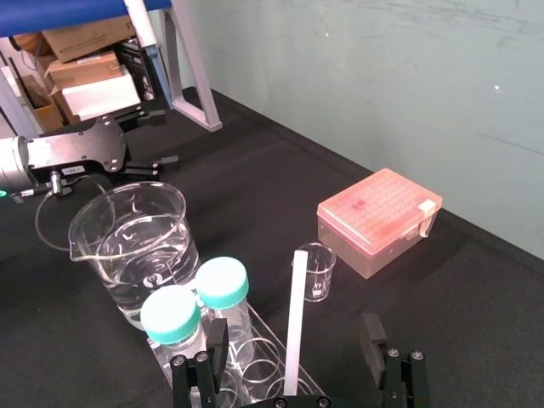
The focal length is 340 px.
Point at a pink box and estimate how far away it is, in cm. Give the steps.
Position in the image: (376, 218)
Edge pixels: (355, 183), (404, 251)
Apparent size = √((404 - 355)² + (251 - 183)²) = 84 px
Physical size ≈ 9.4 cm
Depth = focal length × physical size / apparent size = 340 × 9.4 / 84 = 38.0 cm
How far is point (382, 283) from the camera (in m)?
0.354
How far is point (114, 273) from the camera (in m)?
0.256
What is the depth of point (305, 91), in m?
0.955
